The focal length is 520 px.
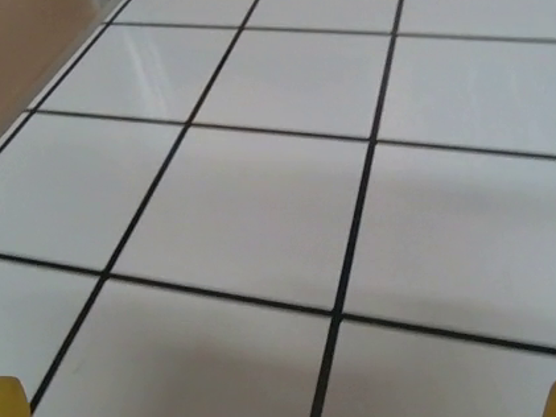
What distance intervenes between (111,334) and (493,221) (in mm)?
163

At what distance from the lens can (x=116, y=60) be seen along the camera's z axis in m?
0.338

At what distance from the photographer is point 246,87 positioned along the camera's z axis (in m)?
0.303

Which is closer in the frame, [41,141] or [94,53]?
[41,141]

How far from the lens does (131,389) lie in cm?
18.5

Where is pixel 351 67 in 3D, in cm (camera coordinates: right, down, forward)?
(4.3, -8.2, 30.5)

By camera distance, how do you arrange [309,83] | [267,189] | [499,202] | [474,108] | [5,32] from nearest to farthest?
[499,202] → [267,189] → [474,108] → [309,83] → [5,32]

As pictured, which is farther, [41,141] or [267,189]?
[41,141]

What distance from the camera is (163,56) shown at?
0.336 meters

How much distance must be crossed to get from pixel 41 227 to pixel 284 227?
115 mm

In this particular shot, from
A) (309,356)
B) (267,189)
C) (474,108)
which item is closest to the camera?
(309,356)

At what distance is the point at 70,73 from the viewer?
0.334 metres

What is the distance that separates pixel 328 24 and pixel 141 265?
0.679ft

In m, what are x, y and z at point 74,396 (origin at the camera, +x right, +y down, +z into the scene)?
(-0.073, 0.068, 0.186)

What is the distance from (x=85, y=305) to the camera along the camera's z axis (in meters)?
0.213

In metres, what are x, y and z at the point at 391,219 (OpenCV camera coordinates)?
(0.049, 0.005, 0.226)

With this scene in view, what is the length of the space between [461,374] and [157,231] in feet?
0.454

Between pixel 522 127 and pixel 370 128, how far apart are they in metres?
0.074

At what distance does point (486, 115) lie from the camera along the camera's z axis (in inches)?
10.42

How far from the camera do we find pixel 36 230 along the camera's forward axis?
24.4 centimetres

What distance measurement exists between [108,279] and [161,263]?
0.023 metres

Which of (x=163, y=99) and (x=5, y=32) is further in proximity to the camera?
(x=5, y=32)

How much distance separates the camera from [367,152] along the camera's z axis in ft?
0.840
